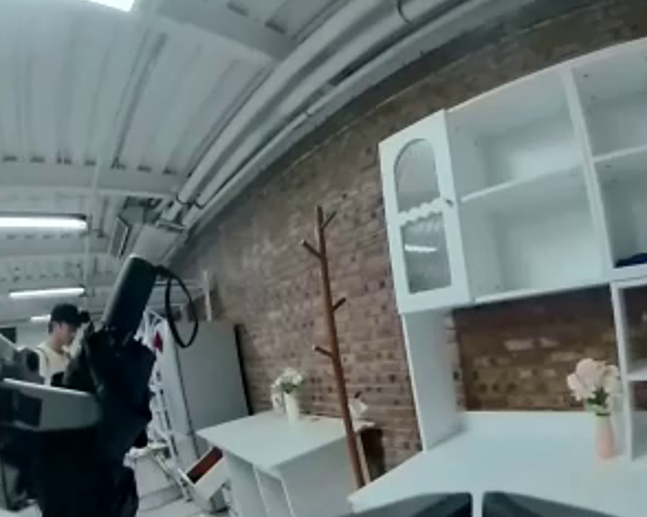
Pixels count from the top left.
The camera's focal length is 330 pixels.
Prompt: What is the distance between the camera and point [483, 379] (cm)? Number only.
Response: 117.2

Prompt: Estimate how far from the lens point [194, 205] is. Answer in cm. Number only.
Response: 336.7

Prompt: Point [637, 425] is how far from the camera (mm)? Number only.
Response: 611

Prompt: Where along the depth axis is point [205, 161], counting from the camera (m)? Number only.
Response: 2.631

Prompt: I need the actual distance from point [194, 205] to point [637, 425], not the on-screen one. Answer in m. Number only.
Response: 3.627

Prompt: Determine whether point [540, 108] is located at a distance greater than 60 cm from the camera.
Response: yes

